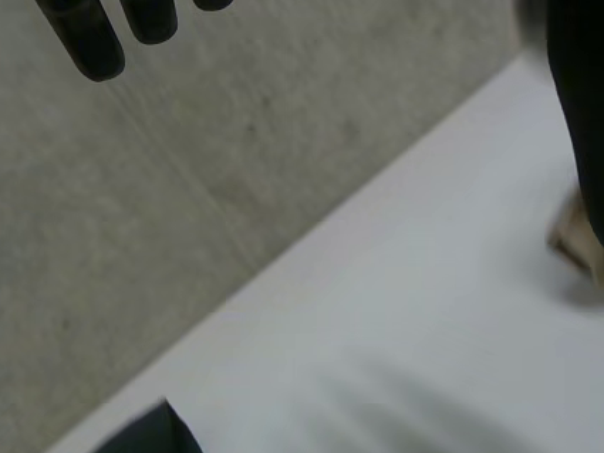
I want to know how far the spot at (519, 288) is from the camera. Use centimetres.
34.7 centimeters
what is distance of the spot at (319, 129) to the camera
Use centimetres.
72.7 centimeters
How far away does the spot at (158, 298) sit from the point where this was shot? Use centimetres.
66.9 centimeters
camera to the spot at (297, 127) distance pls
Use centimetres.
71.6 centimeters
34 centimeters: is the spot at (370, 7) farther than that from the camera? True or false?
true
